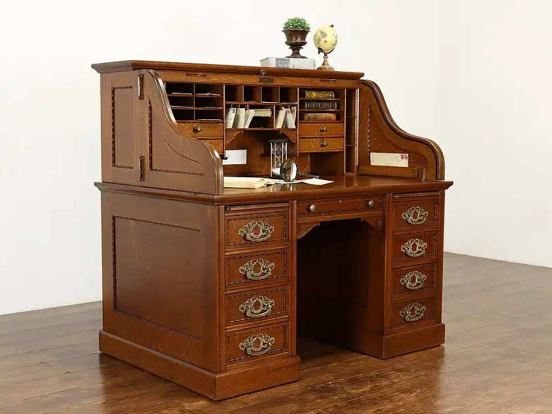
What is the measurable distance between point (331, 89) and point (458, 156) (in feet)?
8.41

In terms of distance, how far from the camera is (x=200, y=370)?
3.02 metres

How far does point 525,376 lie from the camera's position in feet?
10.7

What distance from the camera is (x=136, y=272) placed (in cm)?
336

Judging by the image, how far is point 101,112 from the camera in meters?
3.47

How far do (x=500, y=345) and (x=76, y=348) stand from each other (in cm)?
202

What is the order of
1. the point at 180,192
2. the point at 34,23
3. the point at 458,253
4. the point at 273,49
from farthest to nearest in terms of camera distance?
the point at 458,253, the point at 273,49, the point at 34,23, the point at 180,192

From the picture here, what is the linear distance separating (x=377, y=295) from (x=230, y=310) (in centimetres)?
86

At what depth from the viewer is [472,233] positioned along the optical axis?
20.3 feet

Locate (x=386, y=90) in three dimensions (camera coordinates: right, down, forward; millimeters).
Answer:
(855, -903, 5950)

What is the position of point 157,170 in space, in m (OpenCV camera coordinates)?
(-0.49, -0.15, 3.17)

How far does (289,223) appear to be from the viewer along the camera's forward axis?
122 inches

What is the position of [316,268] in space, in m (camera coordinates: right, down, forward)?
(0.20, 0.30, 3.83)

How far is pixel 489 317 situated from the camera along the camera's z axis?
424 cm

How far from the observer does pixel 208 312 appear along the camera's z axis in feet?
9.76

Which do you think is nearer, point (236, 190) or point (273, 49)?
point (236, 190)

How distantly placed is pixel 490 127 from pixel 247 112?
3.02 metres

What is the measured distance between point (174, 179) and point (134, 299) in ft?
2.12

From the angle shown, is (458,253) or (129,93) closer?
(129,93)

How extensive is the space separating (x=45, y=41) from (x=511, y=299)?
3096 mm

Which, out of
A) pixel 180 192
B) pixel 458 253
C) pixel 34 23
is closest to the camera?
pixel 180 192

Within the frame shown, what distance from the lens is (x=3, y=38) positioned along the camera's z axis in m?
4.06
